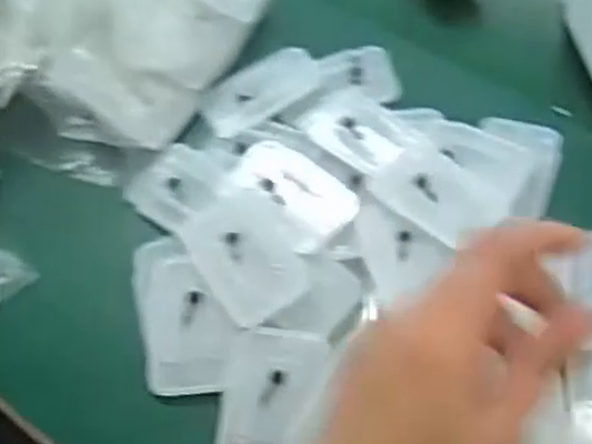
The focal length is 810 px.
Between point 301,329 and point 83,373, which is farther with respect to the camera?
point 83,373

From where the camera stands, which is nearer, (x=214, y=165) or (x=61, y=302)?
(x=214, y=165)

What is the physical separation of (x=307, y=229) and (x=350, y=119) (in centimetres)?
7.9

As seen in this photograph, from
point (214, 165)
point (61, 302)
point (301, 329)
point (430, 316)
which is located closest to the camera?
point (430, 316)

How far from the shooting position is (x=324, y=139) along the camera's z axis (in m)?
0.45

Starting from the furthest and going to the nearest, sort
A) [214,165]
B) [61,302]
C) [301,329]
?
[61,302], [214,165], [301,329]

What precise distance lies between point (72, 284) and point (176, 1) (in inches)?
7.01

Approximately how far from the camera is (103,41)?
0.47 metres

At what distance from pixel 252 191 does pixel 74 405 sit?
18.0cm

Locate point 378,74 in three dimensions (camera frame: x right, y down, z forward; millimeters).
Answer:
(48, -86, 475)

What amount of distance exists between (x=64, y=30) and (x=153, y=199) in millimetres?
105

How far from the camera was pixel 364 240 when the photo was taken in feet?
1.32

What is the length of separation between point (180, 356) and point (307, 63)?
18.7 centimetres

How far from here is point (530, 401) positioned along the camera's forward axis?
253mm

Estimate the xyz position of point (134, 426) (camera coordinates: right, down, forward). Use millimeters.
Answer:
(-97, 126, 516)

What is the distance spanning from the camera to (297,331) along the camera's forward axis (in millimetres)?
394

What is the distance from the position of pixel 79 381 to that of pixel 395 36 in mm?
286

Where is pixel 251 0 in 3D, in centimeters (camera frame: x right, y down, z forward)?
(-2.5, -13.1, 49.3)

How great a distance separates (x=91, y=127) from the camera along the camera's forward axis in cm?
44.6

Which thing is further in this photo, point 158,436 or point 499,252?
point 158,436

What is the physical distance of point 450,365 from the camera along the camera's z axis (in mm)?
251

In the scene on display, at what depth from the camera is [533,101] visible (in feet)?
1.54

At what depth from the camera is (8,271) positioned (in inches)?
17.50
